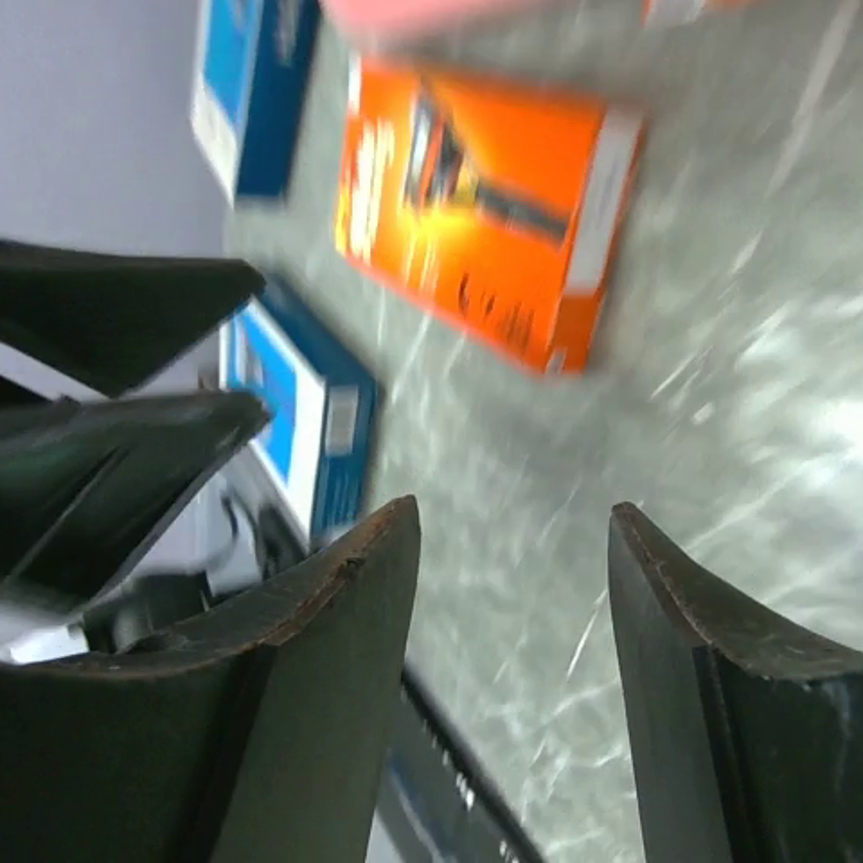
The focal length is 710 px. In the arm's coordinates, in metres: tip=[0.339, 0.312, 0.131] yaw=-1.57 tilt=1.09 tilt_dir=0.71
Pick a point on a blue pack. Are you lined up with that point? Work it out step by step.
Blue pack: at (256, 44)
Going straight down, the gripper lands at: (806, 455)
Error right in the picture ≈ -0.348 m
Error up in the picture ≈ 0.213 m
Picture right, in the arm's axes = (cos(yaw), sin(yaw)) = (cos(-1.57), sin(-1.57)) = (0.001, -1.000)
Picture up, in the arm's axes = (-sin(yaw), cos(yaw)) = (1.000, 0.001)
Move = error right × picture right + error up × picture up = -0.348 × (0.001, -1.000) + 0.213 × (1.000, 0.001) = (0.213, 0.348) m
New position = tip + move = (0.339, 0.312) + (0.213, 0.348) = (0.552, 0.660) m
Distance to move = √(0.213² + 0.348²) = 0.408 m
Lined up (within 0.02 m)? 0.408 ≥ 0.02, so no
